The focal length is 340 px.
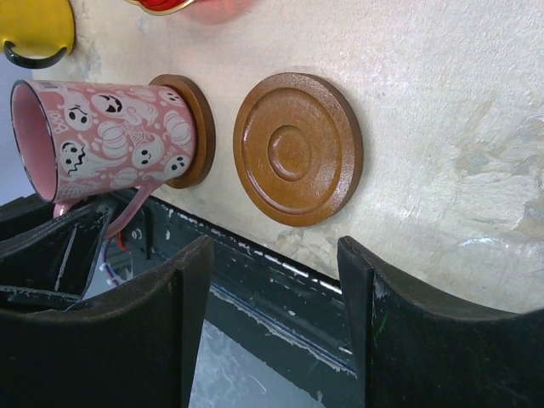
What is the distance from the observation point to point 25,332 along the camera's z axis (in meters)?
0.043

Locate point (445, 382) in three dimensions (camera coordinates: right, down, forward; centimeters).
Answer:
(3.1, 3.2, 6.0)

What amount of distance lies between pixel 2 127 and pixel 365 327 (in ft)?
2.345

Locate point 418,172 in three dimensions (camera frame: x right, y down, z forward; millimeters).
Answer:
(83, -22, 197)

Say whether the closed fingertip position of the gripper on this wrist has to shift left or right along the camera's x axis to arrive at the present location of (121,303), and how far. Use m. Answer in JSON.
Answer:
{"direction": "left", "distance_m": 0.035}

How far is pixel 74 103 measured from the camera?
0.224 m

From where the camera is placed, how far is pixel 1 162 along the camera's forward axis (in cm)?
58.8

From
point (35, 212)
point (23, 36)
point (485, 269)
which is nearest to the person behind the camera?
point (485, 269)

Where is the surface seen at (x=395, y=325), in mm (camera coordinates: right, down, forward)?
(28, 27, 78)

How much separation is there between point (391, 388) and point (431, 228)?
0.452ft

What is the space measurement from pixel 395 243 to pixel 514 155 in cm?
8.3

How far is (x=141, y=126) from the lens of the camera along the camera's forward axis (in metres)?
0.256

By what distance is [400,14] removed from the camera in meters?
0.183

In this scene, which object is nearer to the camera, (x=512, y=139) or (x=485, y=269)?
(x=512, y=139)

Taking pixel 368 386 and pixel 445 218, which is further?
pixel 445 218

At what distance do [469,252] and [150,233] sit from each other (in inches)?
13.48

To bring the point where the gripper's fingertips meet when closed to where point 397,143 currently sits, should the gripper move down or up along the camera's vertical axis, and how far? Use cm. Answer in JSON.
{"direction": "up", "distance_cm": 5.5}

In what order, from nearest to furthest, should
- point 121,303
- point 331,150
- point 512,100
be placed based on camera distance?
point 121,303 < point 512,100 < point 331,150

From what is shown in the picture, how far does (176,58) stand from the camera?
309 mm

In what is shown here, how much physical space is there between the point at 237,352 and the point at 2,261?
221 millimetres

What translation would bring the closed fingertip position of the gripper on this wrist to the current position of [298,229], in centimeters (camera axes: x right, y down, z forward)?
(1.8, 0.1, 11.5)

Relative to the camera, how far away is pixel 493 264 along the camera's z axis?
182mm

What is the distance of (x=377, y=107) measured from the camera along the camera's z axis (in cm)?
20.3

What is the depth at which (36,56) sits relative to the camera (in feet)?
1.290

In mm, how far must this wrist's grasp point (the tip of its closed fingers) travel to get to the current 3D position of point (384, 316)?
71

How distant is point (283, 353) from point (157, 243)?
0.667 ft

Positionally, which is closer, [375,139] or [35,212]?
[375,139]
